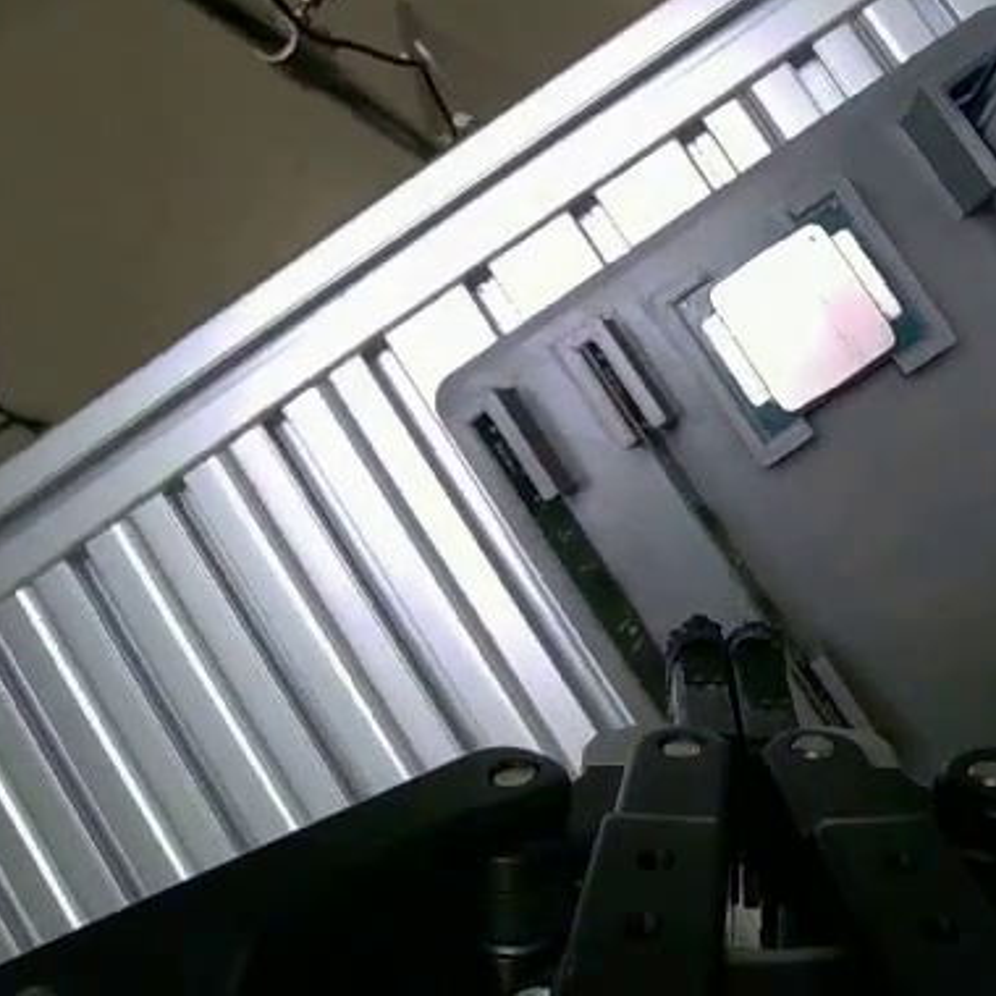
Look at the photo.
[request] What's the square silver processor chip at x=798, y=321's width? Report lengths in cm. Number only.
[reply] 5
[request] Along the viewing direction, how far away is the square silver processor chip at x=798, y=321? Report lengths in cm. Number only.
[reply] 28
